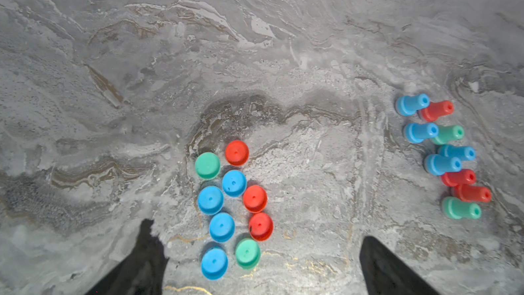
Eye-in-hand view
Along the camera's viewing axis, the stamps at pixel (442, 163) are 0.284 metres out.
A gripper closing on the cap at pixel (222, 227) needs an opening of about 0.026 metres.
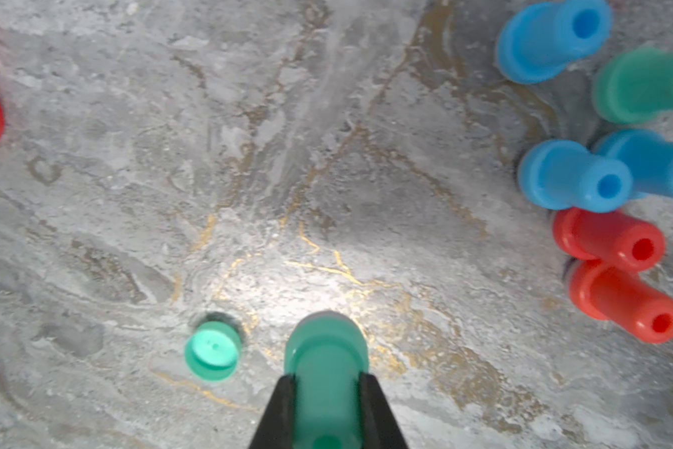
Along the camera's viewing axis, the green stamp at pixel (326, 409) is 0.079 metres out.
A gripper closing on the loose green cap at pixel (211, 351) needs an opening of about 0.026 metres.
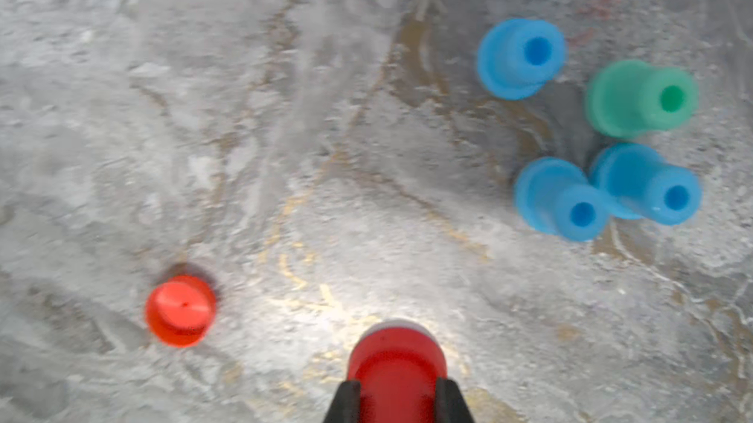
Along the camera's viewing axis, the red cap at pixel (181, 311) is 0.167 metres out.
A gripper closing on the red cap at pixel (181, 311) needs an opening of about 0.029 metres.
